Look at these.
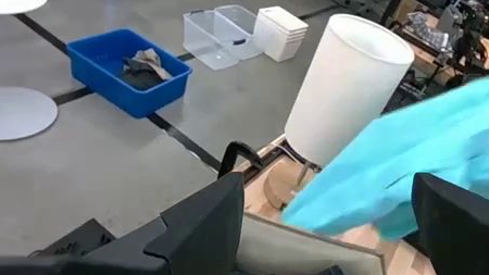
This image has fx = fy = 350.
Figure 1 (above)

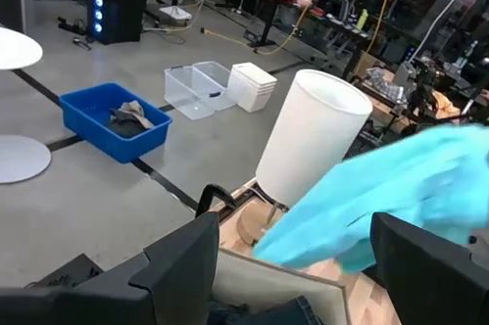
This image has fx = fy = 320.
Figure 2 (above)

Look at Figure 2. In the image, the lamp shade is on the right.
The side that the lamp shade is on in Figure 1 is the right.
